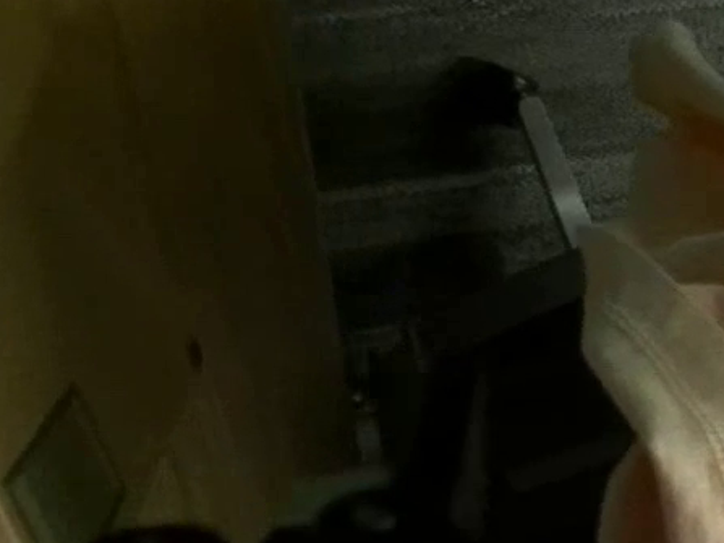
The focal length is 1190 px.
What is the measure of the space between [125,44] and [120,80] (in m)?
0.015

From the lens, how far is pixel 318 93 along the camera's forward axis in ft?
4.142

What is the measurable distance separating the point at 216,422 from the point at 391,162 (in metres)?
0.735

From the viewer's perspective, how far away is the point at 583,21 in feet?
4.075

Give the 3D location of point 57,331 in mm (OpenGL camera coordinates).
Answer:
(-88, -18, -378)

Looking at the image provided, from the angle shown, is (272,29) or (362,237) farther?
(362,237)

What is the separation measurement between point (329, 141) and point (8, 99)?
2.849 ft

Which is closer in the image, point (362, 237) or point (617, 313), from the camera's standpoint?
point (617, 313)

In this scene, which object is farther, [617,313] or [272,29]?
[272,29]

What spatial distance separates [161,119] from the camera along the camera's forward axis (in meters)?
0.538

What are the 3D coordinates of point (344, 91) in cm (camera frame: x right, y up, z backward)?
(-1.6, 18.8, -126.1)

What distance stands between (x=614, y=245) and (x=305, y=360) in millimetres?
274

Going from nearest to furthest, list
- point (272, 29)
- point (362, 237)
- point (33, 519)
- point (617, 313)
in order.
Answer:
point (617, 313)
point (33, 519)
point (272, 29)
point (362, 237)

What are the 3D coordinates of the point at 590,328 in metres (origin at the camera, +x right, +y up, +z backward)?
(0.054, -0.014, -0.279)

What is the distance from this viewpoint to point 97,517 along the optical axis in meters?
0.351

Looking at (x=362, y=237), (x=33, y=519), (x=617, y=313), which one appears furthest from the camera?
(x=362, y=237)

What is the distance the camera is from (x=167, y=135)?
540 millimetres

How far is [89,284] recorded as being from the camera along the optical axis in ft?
1.396

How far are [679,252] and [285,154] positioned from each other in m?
0.262

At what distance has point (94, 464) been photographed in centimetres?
36.7

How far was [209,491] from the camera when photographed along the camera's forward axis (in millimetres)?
579

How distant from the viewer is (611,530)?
0.224 meters

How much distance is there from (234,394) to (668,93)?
251mm
